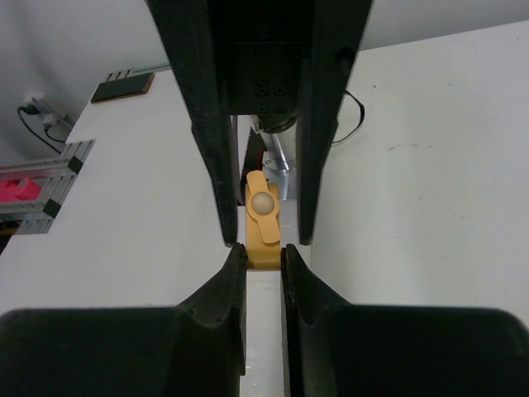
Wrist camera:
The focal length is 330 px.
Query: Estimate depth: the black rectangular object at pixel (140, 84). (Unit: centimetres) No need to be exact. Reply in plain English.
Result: Relative to the camera, the black rectangular object at pixel (140, 84) sits at a depth of 77 centimetres.
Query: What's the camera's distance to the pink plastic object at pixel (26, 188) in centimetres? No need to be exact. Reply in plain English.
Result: The distance from the camera to the pink plastic object at pixel (26, 188) is 65 centimetres.
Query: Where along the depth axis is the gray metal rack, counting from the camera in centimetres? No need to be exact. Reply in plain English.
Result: Judging by eye, the gray metal rack is 69 centimetres from the camera.
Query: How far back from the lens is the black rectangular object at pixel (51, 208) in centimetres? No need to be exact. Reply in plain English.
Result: The estimated depth of the black rectangular object at pixel (51, 208) from the camera is 63 centimetres.
